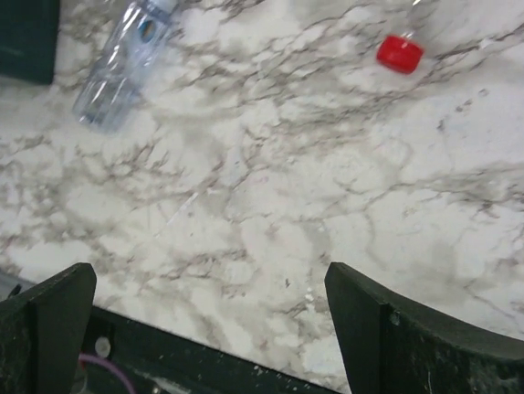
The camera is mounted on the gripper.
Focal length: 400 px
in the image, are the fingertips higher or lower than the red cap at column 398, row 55 In the image, the fingertips appear lower than the red cap at column 398, row 55.
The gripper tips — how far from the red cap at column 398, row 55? Looks like 242 millimeters.
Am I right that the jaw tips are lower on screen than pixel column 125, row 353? No.
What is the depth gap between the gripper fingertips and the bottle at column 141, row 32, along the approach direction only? 376 millimeters ahead.
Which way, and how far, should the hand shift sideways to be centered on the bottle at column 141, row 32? That's 86 millimeters to the left.
